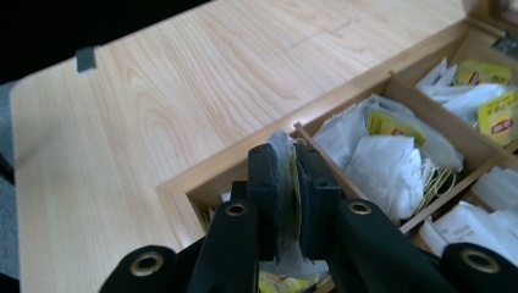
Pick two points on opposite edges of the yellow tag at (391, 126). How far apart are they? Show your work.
Real size ≈ 2.9 cm
Opposite edges: (368, 121), (421, 133)
Apparent size = √((421 − 368)² + (133 − 121)²) = 54 px
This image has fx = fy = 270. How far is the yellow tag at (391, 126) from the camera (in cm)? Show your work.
Depth = focal length × real size ÷ apparent size = 270 × 2.9 ÷ 54 = 14.5 cm
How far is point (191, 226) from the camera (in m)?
0.120
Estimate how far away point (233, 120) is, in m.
0.246
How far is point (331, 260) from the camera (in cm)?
7.6
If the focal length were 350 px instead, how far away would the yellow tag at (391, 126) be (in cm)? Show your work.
Depth = focal length × real size ÷ apparent size = 350 × 2.9 ÷ 54 = 18.8 cm
